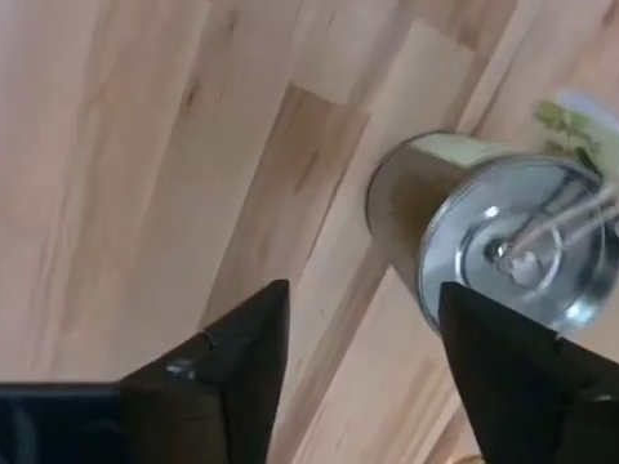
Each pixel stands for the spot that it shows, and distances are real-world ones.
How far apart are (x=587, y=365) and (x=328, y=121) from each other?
167 millimetres

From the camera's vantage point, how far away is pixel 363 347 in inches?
9.86

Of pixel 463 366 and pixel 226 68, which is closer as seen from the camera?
pixel 463 366

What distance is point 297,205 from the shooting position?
22.0 centimetres

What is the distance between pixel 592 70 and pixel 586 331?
0.525 ft

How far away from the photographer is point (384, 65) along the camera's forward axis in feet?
0.658

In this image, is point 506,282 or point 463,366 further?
point 506,282

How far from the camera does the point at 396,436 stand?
0.274 m

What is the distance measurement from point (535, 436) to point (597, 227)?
0.341ft

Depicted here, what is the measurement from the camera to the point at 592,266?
0.468 ft

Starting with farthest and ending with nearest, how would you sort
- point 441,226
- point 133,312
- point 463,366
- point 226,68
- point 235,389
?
point 133,312, point 226,68, point 441,226, point 463,366, point 235,389

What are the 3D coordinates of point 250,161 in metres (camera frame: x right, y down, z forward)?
(-0.029, -0.035, 0.211)

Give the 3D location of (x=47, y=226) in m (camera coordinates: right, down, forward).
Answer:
(-0.132, -0.003, 0.215)

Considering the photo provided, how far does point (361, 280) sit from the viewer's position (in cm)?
23.6

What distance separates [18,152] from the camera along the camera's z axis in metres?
0.203

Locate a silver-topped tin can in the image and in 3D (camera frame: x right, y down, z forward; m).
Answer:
(495,239), at (0.063, 0.002, 0.139)

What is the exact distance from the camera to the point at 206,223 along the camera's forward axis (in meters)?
0.220

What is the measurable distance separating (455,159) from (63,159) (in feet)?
0.592
